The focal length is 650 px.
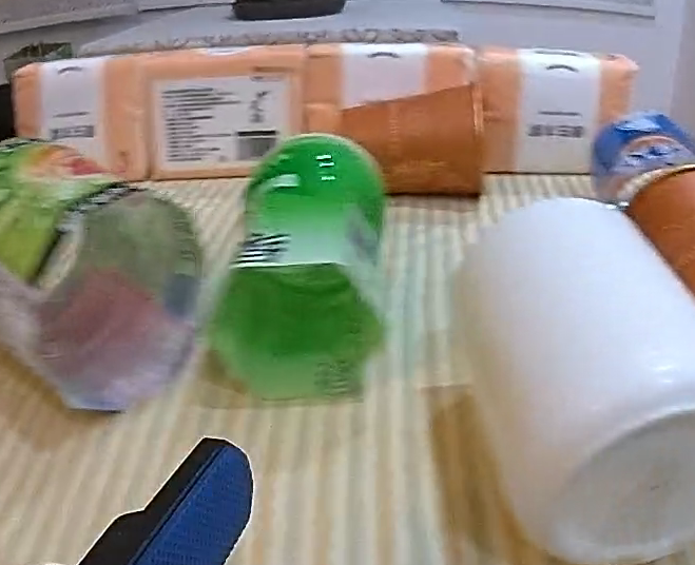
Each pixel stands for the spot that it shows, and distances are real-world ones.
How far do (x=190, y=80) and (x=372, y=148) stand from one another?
0.143 m

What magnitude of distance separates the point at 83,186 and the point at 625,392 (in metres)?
0.186

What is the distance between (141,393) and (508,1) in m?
1.715

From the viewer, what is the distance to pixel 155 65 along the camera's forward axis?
0.420 meters

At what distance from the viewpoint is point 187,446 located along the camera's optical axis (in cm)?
21.9

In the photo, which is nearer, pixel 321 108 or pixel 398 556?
pixel 398 556

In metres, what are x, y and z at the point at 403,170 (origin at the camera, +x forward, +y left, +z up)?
(0.384, -0.033, 0.067)

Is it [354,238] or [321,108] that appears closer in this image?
[354,238]

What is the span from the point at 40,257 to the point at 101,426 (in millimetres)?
68

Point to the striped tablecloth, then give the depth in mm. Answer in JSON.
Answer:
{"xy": [345, 546], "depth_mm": 178}

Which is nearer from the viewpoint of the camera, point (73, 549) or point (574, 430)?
point (574, 430)

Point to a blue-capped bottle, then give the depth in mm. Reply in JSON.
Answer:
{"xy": [642, 145], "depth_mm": 305}

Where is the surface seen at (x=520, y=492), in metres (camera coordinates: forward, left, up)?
(0.150, -0.041, -0.052)

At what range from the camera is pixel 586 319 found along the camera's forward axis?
0.156 meters

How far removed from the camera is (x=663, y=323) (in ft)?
0.474

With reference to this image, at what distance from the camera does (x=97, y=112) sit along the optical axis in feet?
1.423

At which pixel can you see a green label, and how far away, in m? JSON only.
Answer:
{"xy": [66, 264], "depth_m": 0.195}

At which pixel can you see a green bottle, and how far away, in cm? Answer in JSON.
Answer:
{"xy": [298, 264], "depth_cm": 21.0}

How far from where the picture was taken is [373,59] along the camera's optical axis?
0.415 metres

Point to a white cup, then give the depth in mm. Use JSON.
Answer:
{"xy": [606, 378], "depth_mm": 138}

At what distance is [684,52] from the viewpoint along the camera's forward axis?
1.618m

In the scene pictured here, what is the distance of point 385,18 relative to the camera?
4.014ft
